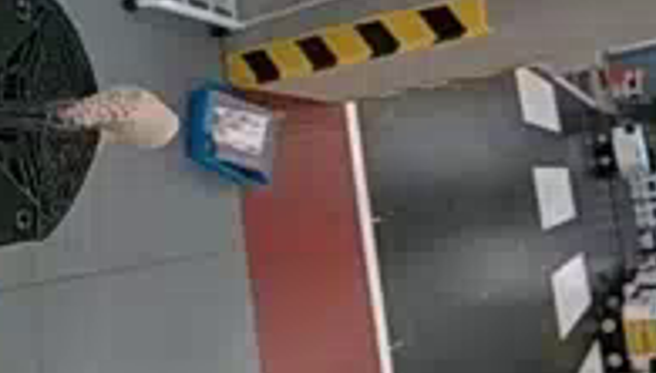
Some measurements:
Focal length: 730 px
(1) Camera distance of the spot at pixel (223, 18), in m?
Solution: 2.063 m
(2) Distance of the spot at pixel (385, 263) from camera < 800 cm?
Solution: yes
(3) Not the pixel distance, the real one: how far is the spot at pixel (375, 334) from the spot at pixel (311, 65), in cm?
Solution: 128.6 cm
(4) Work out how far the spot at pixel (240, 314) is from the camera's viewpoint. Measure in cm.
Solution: 210.6 cm
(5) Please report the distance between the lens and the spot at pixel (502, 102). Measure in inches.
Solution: 225.9 in
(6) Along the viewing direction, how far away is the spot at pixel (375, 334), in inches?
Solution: 115.9 in
